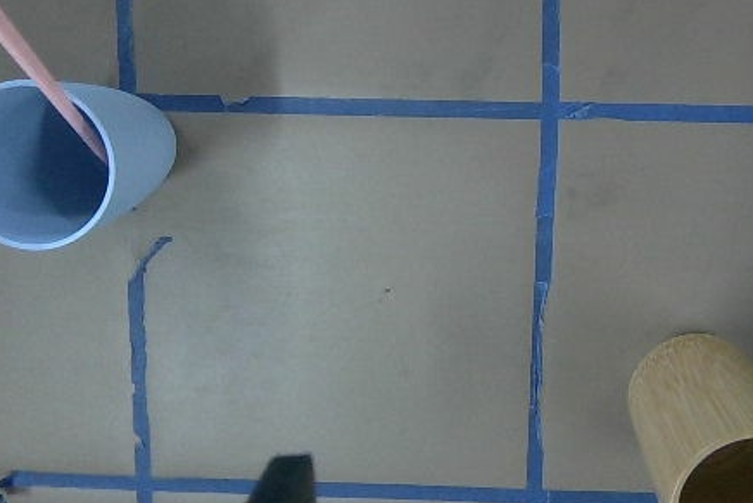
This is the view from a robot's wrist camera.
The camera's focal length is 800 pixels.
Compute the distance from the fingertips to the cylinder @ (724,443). Roughly 222 mm
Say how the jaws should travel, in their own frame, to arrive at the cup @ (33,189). Left by 253 mm, up by 22 mm, forward by 259 mm
